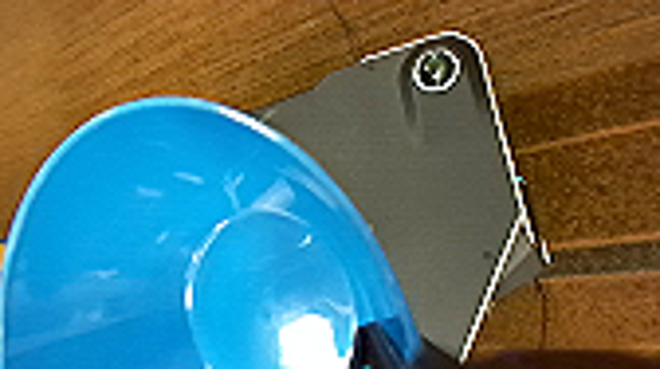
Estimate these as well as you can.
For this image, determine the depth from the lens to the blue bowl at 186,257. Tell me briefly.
About 19.0 centimeters.
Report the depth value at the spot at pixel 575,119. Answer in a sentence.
It's about 60.4 centimeters away.
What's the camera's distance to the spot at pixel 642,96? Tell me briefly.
Close to 56.5 centimeters.
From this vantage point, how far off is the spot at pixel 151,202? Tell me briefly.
About 17.0 centimeters from the camera.
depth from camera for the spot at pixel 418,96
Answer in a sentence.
The depth is 44.1 centimeters.
